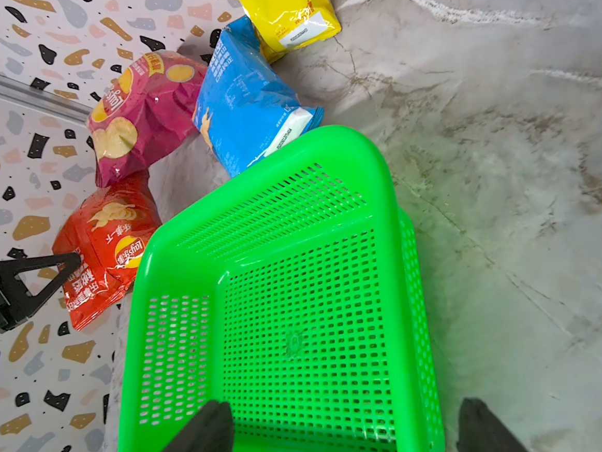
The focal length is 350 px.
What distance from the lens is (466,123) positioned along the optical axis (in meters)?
0.263

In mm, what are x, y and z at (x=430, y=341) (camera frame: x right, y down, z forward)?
(101, 83, 258)

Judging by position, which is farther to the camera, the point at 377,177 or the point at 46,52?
the point at 46,52

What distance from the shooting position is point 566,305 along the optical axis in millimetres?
195

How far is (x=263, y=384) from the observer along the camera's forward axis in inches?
15.44

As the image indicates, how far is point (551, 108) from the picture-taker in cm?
21.8

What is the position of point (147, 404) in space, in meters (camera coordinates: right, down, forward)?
(-0.168, 0.187, 0.422)

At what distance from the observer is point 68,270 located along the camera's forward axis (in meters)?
0.467

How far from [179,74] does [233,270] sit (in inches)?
11.11

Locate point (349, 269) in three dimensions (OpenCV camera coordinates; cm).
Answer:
(4.7, 3.8, 32.4)

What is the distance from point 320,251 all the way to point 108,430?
61.5cm

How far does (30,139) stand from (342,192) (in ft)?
2.586

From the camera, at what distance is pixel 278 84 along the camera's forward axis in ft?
1.289

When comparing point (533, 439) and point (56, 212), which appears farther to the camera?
point (56, 212)

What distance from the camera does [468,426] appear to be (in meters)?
0.085

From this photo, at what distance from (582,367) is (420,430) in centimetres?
11.1

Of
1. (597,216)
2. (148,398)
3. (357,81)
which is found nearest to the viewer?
(597,216)

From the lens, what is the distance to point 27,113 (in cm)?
80.1

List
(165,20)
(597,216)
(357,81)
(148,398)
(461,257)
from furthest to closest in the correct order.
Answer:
(165,20)
(148,398)
(357,81)
(461,257)
(597,216)

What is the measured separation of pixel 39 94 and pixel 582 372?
0.991 m

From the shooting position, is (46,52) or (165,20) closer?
(165,20)

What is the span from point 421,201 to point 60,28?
0.690 meters

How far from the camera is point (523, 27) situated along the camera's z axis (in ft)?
0.787
